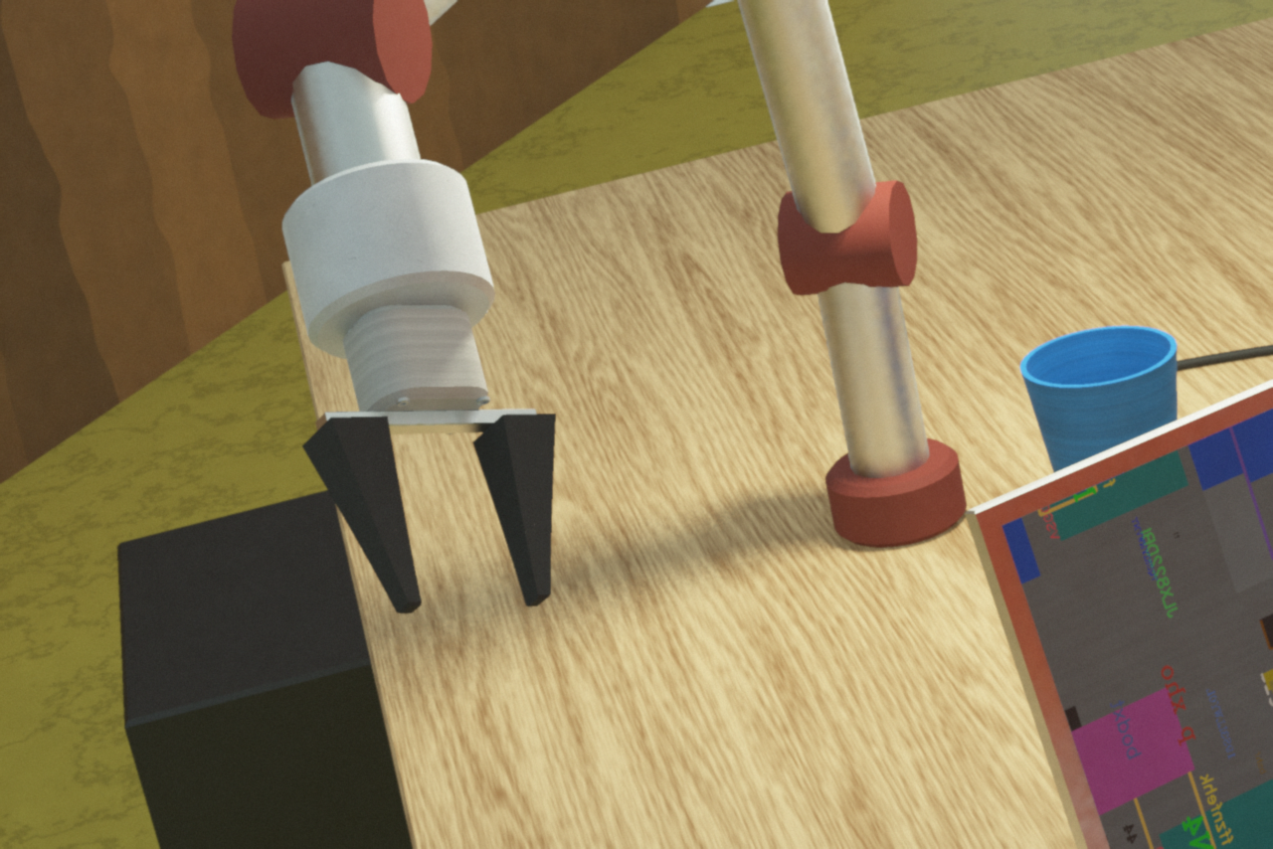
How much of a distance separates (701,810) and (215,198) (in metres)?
3.44

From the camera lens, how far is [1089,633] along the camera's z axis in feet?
3.92

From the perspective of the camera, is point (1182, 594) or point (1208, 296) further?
point (1208, 296)

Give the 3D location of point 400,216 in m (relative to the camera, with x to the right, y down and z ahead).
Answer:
(-0.086, -0.076, 1.156)

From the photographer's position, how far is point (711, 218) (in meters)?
2.24

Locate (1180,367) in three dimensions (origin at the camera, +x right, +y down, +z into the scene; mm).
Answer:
(308, -32, 1801)

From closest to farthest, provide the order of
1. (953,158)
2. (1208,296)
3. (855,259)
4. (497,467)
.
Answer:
(497,467)
(855,259)
(1208,296)
(953,158)

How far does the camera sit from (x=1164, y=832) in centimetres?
120.5

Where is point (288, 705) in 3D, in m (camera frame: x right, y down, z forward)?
(-0.261, 0.211, 2.389)

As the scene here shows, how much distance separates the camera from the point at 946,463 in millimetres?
1661

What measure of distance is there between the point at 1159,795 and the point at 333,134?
0.40 metres

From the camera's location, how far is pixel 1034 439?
5.758 feet

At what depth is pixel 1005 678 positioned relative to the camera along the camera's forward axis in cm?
149.7

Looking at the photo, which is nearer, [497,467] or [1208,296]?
[497,467]

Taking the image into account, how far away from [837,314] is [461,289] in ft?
1.62

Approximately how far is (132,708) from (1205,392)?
96.3 cm

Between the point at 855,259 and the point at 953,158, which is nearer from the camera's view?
the point at 855,259

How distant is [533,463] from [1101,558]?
0.22m

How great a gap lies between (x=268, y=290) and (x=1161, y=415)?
3401 mm

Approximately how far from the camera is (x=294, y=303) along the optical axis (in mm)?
2255

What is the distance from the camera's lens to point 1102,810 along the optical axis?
47.04 inches

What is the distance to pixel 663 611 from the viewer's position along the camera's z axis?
164.5 cm

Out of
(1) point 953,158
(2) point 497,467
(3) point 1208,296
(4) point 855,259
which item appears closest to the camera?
(2) point 497,467
